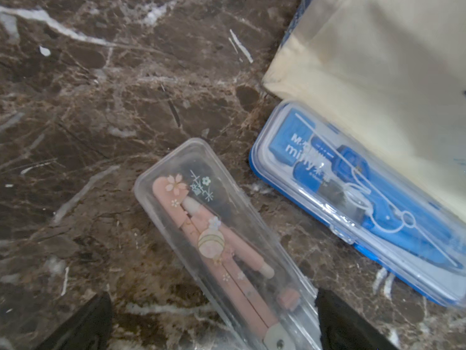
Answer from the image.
<question>State whether the pink compass case @ <170, 198> lies to the right or left of the blue-lidded case @ <377, 211> as seen in the image.</question>
<answer>left</answer>
<question>Would the gripper fingertips overshoot the blue-lidded case @ <377, 211> given a forward move of 4 inches?</question>
<answer>yes</answer>
